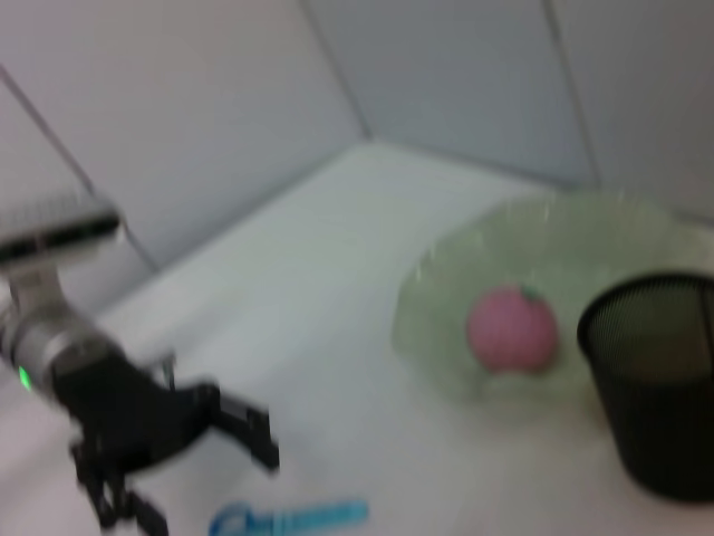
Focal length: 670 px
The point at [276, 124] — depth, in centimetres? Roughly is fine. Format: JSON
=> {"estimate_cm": 90}
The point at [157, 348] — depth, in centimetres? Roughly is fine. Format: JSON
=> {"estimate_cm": 73}
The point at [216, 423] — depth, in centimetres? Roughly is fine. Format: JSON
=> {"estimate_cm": 42}
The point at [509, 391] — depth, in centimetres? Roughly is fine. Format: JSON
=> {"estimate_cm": 48}
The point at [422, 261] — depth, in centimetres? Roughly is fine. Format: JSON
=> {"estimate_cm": 55}
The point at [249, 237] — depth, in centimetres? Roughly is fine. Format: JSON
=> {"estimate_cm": 86}
